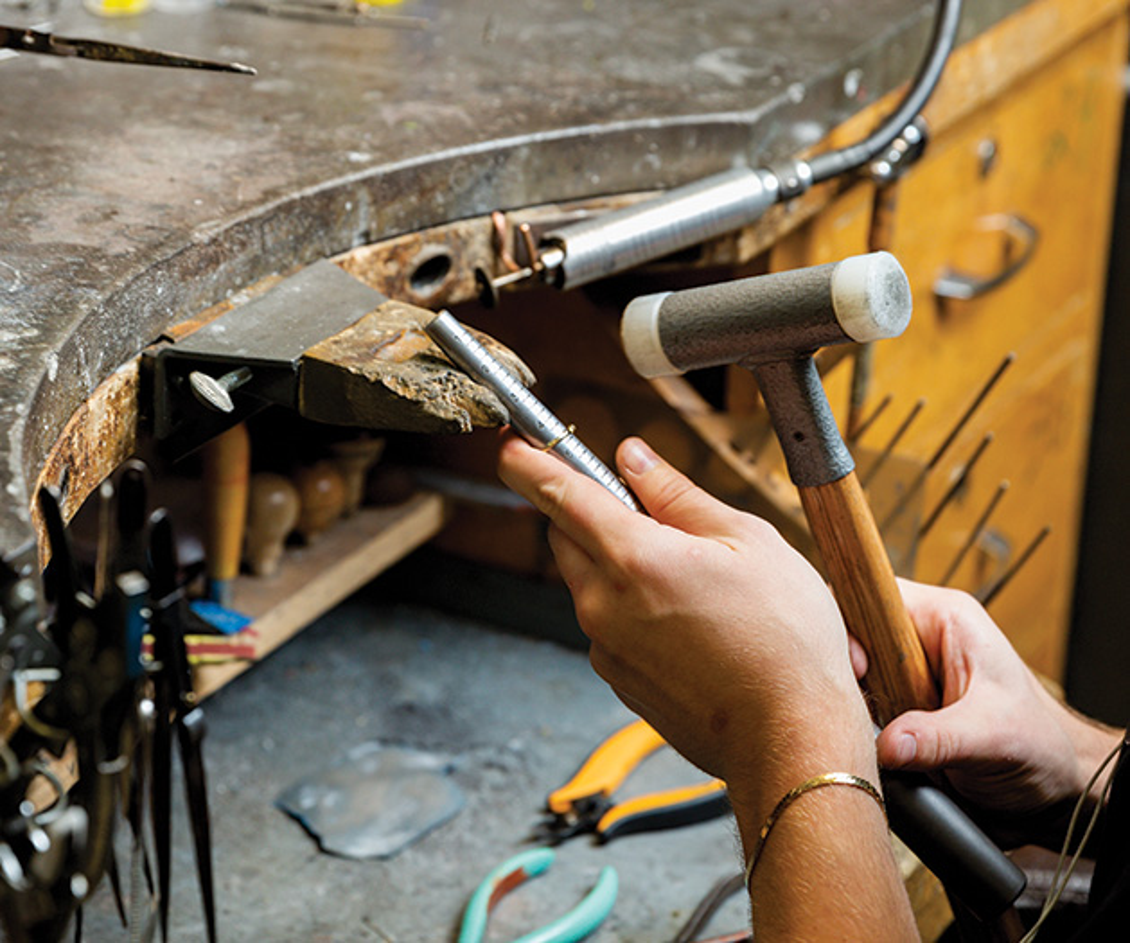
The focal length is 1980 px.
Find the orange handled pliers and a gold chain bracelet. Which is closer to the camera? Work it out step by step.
Orange handled pliers: pixel (635, 810), depth ≈ 103.6 cm
Gold chain bracelet: pixel (796, 796), depth ≈ 70.6 cm
Compare the depths: 70.6 < 103.6
Answer: gold chain bracelet
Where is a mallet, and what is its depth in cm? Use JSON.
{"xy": [832, 500], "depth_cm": 79.4}
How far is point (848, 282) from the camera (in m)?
0.74
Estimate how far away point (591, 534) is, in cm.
72.2
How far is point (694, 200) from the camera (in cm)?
97.8
